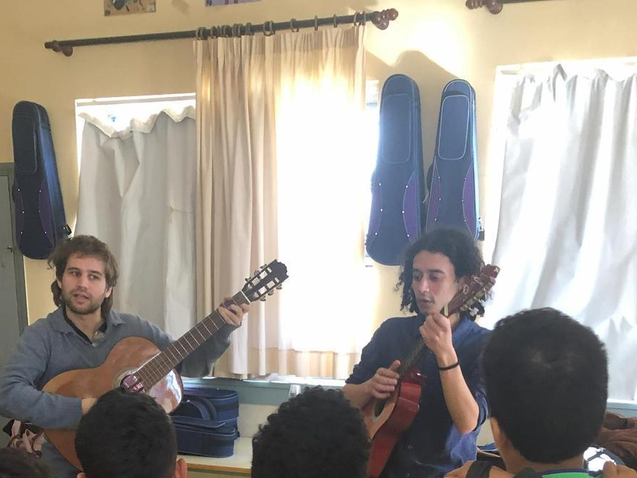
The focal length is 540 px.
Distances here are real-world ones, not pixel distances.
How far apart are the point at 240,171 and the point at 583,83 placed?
4.67ft

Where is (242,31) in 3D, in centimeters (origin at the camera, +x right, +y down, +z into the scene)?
(-33, -91, 232)

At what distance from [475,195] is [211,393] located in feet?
4.64

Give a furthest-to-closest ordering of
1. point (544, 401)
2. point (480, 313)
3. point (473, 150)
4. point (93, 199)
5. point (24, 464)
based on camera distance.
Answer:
point (93, 199), point (473, 150), point (480, 313), point (24, 464), point (544, 401)

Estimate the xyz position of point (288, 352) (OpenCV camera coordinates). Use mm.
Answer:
(-137, 509, 2406)

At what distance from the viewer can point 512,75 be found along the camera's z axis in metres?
2.22

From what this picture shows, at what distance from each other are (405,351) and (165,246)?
51.8 inches

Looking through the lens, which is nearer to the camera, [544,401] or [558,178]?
[544,401]

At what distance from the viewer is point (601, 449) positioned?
163 centimetres

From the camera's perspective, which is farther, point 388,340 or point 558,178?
point 558,178

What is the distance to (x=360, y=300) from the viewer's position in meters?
2.35

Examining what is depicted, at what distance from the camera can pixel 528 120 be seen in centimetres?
217

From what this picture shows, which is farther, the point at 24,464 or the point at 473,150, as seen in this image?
the point at 473,150

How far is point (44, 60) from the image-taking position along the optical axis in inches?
101

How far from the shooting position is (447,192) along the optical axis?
6.98 feet

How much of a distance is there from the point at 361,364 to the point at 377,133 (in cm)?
106

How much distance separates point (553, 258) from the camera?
7.17 ft

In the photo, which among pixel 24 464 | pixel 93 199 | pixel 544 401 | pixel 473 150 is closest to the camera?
pixel 544 401

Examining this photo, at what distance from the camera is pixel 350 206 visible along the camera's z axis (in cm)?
229

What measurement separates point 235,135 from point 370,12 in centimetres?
77

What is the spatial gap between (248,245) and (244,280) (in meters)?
0.16

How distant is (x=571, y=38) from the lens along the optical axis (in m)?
2.16

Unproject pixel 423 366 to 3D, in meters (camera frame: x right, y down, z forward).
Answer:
(0.29, 0.36, 1.52)
